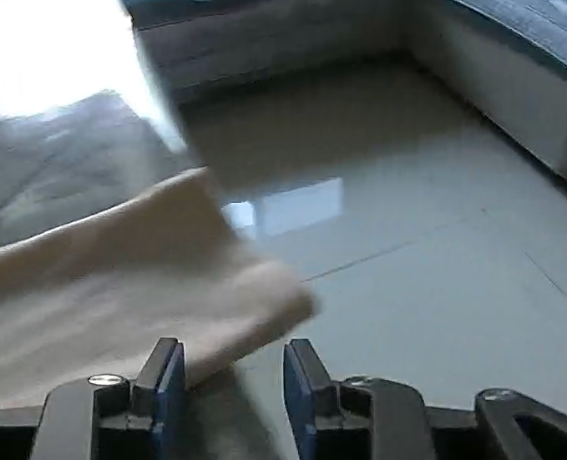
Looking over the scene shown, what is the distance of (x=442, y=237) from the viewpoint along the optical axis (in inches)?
47.26

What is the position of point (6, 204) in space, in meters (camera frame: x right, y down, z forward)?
(-0.121, -0.010, 0.251)

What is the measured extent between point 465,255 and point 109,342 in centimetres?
105.6

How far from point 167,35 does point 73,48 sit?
3.491 ft

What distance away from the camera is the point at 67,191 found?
256 millimetres

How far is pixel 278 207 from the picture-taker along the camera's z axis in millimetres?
1277

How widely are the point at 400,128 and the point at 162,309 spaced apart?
4.432 feet

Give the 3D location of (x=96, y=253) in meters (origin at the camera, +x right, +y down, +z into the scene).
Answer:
(-0.069, 0.009, 0.221)

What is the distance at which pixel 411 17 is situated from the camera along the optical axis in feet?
5.089

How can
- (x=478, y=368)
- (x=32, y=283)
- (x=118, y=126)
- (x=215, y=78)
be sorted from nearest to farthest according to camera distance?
(x=32, y=283) < (x=118, y=126) < (x=478, y=368) < (x=215, y=78)

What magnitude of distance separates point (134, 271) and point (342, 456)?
132 millimetres

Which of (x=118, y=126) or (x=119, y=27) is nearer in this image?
(x=118, y=126)

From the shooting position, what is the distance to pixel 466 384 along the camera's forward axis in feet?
3.122

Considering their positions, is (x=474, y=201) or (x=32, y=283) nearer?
(x=32, y=283)

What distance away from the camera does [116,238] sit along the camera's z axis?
0.221 m

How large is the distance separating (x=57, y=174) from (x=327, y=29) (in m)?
1.359

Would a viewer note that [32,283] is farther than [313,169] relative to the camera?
No

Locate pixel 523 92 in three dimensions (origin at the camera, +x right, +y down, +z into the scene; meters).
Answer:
(0.538, -0.300, 1.278)

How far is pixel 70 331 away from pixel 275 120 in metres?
1.357

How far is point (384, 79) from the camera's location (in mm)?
1659

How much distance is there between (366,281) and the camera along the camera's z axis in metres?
1.120

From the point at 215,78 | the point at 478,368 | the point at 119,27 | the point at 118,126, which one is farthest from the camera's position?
the point at 215,78

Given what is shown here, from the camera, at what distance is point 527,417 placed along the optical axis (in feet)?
0.293
